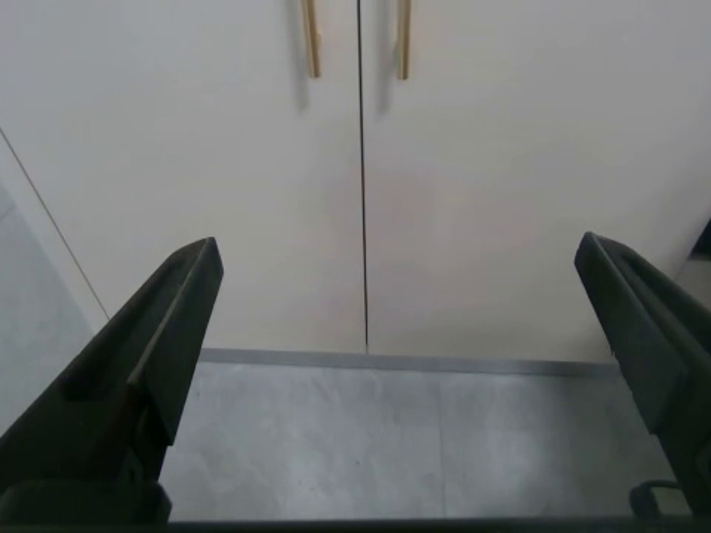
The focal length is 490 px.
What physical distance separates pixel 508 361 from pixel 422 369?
0.146m

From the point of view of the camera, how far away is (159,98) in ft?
1.571

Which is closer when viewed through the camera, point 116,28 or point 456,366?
point 116,28

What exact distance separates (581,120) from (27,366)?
0.713 meters

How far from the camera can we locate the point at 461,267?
609 mm

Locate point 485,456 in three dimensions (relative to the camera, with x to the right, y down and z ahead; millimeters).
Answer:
(195, 289, 713)

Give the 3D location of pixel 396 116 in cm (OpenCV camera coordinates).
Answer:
(3.9, -15.0, 47.8)

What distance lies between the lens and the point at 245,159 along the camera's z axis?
52.0cm

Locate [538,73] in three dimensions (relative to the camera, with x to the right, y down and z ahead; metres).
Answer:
(0.170, -0.180, 0.442)

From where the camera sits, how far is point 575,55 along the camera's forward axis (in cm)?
42.9

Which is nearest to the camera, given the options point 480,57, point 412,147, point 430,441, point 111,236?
point 480,57

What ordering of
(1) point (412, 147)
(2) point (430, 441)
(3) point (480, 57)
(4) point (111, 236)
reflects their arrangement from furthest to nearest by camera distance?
(2) point (430, 441) > (4) point (111, 236) > (1) point (412, 147) > (3) point (480, 57)

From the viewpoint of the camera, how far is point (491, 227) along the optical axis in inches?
22.20

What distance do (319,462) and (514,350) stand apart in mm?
339

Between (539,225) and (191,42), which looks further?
(539,225)

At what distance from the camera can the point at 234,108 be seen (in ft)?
1.583

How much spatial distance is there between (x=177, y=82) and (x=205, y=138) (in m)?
0.061

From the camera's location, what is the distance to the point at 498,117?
1.553 ft

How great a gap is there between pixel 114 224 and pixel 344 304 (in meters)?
0.309

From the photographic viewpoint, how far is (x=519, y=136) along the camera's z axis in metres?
0.485

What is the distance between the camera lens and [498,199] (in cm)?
53.8

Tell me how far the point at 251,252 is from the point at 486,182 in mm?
299

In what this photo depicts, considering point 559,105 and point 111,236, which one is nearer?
point 559,105
